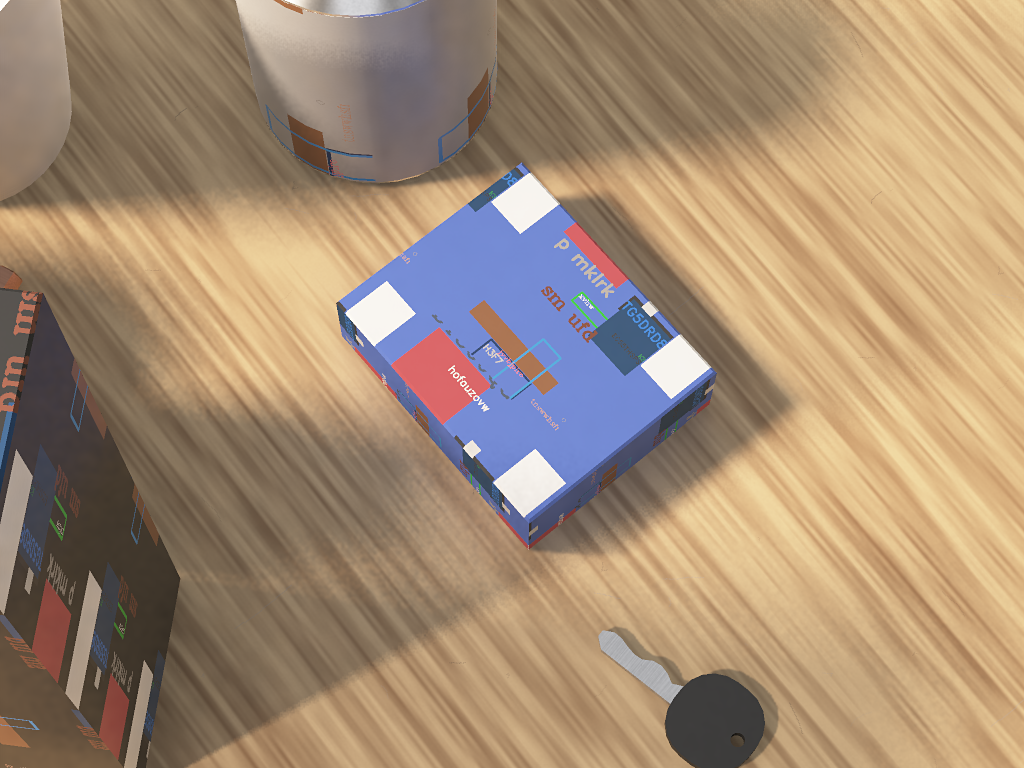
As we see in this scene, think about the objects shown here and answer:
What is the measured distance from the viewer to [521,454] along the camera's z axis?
0.652 meters

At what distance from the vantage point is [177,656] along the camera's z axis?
66.0 cm

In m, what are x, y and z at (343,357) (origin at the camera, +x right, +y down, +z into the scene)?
(-0.049, -0.008, 0.692)

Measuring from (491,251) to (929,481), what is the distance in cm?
14.3

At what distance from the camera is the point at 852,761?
0.650 meters

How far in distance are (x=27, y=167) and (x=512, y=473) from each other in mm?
176

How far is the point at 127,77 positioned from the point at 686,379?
20.1cm

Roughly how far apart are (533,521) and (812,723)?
9.6 cm

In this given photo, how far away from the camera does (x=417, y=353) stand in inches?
26.09

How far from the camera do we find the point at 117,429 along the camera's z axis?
0.684 m

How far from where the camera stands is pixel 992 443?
0.683 m

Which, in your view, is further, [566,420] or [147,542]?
[566,420]

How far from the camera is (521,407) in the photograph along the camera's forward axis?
657 millimetres

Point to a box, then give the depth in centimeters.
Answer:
(525, 354), 66.3 centimeters

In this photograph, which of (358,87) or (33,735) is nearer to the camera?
(33,735)

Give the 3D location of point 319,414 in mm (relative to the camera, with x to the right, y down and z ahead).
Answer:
(-56, 9, 685)

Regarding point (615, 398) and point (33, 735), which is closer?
point (33, 735)

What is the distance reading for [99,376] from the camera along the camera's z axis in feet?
2.262
